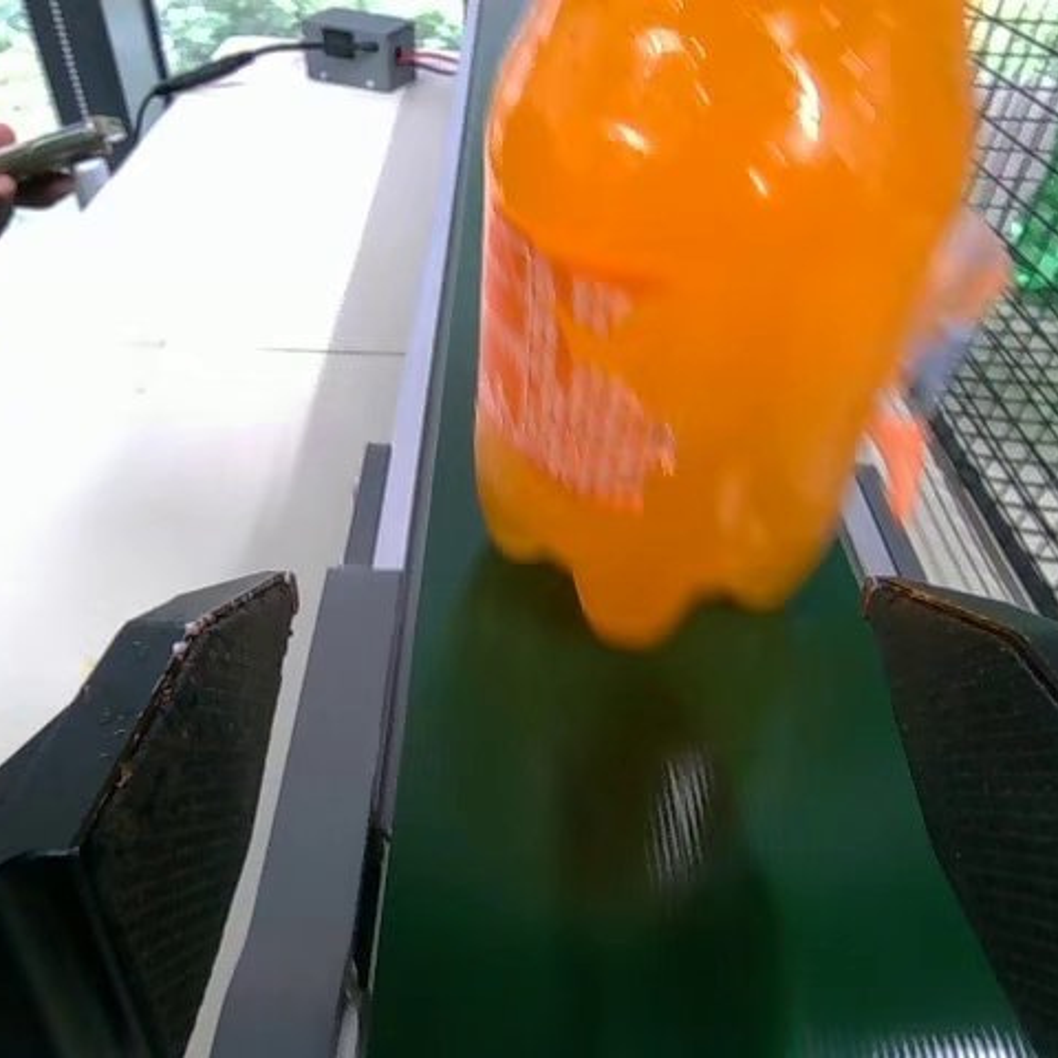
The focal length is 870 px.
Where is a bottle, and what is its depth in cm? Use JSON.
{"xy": [724, 307], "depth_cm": 10.3}
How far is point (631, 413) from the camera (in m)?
0.116
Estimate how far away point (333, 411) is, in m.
0.332
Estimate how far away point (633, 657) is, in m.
0.146
